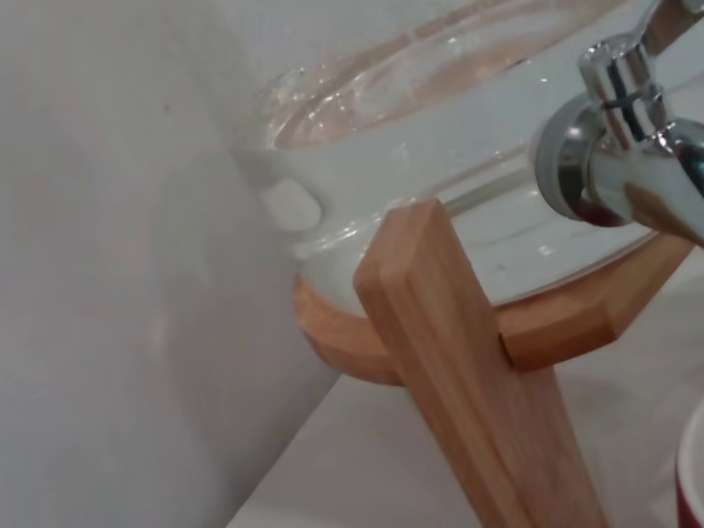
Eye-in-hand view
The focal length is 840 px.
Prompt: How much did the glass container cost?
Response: I can't tell its price from the photo.

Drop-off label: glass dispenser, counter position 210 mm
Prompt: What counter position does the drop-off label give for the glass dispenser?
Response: The label gives a counter position of 210 mm.

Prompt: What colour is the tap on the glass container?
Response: The tap is a shiny silver colour.

Prompt: Which of the spot at pixel (x=415, y=517) and the faucet at (x=667, y=164) is at the greater distance from the camera? Answer in a sentence.
Response: Of the spot at pixel (x=415, y=517) and the faucet at (x=667, y=164), the camera is farther from the spot at pixel (x=415, y=517).

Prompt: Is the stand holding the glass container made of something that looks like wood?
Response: Yes, the stand looks like wood.

